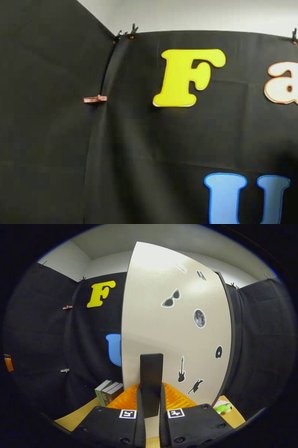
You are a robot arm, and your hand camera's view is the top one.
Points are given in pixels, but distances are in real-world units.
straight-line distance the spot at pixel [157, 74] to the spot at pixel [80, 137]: 40.0 cm
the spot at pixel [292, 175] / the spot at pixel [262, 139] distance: 19.3 cm
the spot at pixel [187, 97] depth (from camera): 89.7 cm
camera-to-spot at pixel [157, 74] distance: 96.8 cm
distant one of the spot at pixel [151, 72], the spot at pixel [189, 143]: the spot at pixel [151, 72]
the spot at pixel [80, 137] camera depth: 83.0 cm
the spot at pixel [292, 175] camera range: 70.8 cm
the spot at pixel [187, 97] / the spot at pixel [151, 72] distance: 20.2 cm
